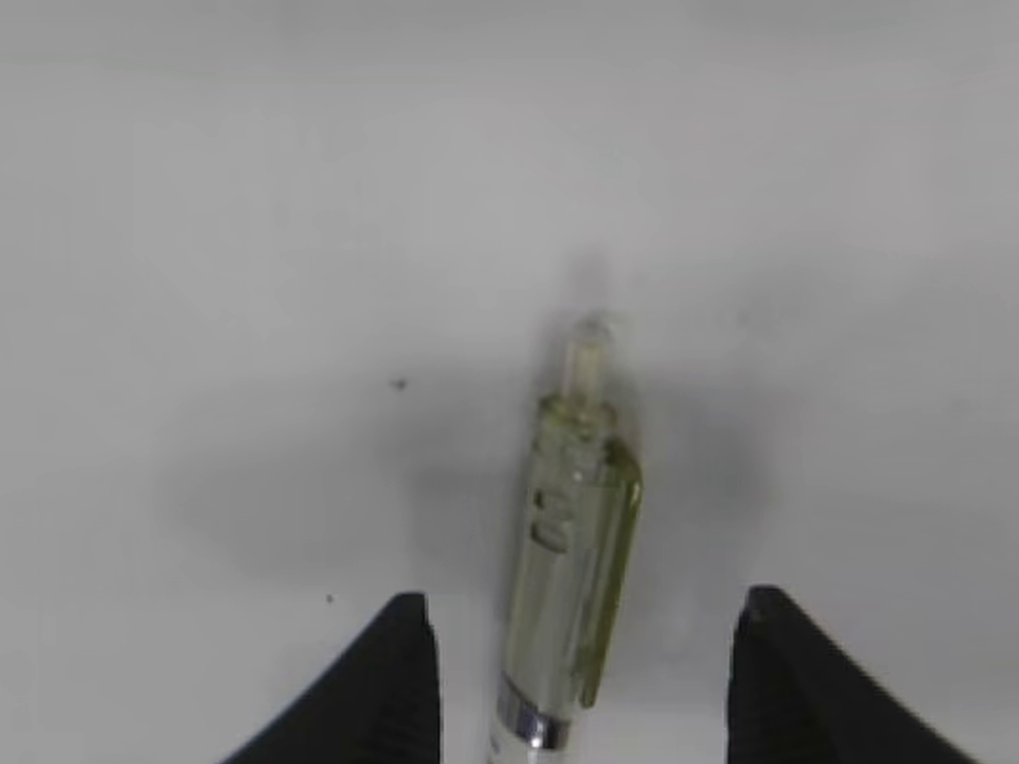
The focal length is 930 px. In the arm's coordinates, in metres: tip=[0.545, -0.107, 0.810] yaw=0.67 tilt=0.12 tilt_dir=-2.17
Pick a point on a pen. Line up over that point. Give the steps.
Pen: pixel (576, 517)
Spot straight below the gripper: (585, 572)
Gap right in the picture ≈ -0.002 m
Gap up in the picture ≈ 0.008 m
Picture right, in the arm's axes = (cos(yaw), sin(yaw)) = (cos(0.67), sin(0.67)) = (0.784, 0.621)
Picture up, in the arm's axes = (-sin(yaw), cos(yaw)) = (-0.621, 0.784)
Move = gap right × picture right + gap up × picture up = -0.002 × (0.784, 0.621) + 0.008 × (-0.621, 0.784) = (-0.007, 0.005) m
Target = tip + move = (0.545, -0.107) + (-0.007, 0.005) = (0.538, -0.102) m
Length of the move = √((-0.007)² + 0.005²) = 0.009 m
Lined up already (within 0.02 m)? 0.009 < 0.02, so yes
